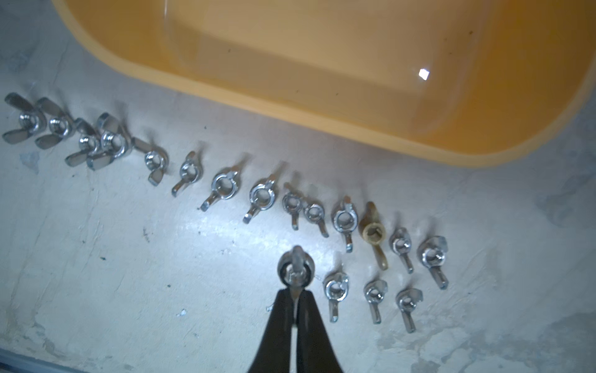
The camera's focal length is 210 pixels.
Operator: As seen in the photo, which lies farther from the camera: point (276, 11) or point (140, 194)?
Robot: point (140, 194)
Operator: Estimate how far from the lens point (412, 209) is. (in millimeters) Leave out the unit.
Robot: 170
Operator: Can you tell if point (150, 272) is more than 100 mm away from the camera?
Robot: Yes.
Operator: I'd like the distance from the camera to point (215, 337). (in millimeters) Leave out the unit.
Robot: 193
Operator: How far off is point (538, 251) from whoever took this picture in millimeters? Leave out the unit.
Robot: 174
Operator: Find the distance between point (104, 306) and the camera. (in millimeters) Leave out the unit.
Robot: 190
